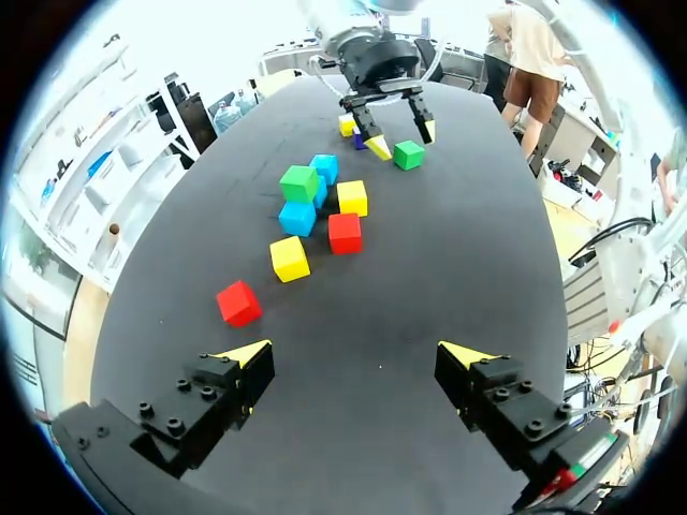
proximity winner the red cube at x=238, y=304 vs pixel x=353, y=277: red cube at x=238, y=304
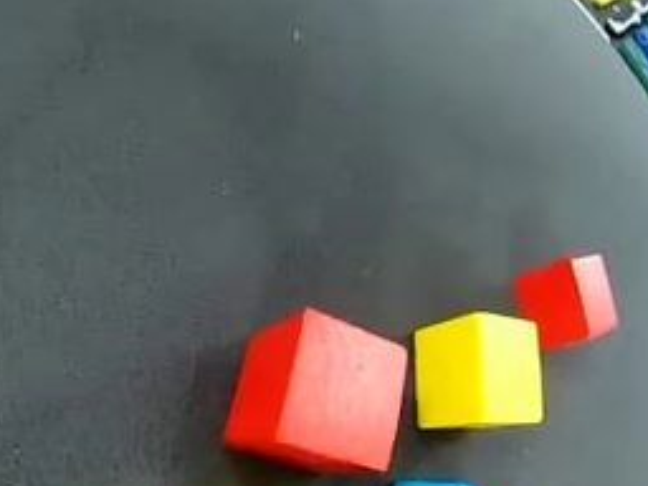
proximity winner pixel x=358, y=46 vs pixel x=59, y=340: pixel x=59, y=340
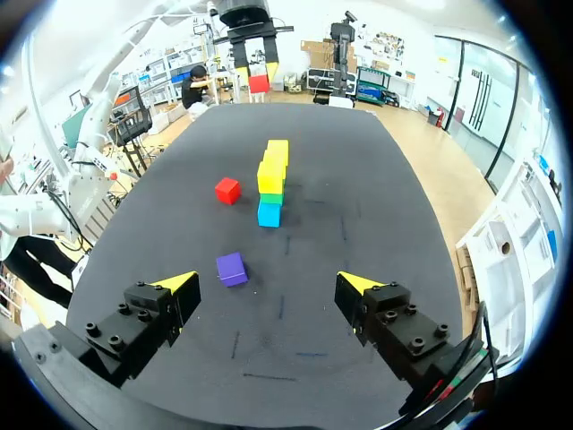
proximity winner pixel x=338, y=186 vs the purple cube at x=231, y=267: purple cube at x=231, y=267
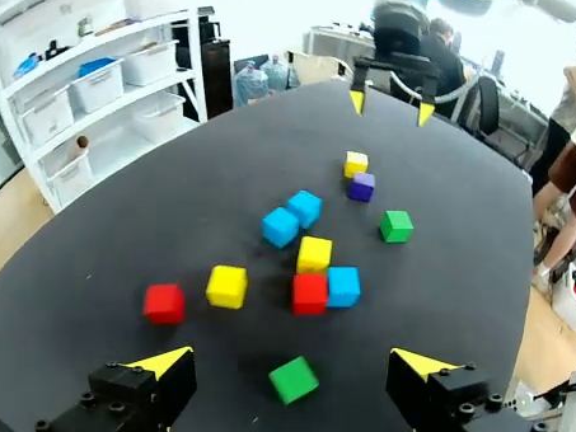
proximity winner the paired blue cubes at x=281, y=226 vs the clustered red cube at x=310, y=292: clustered red cube
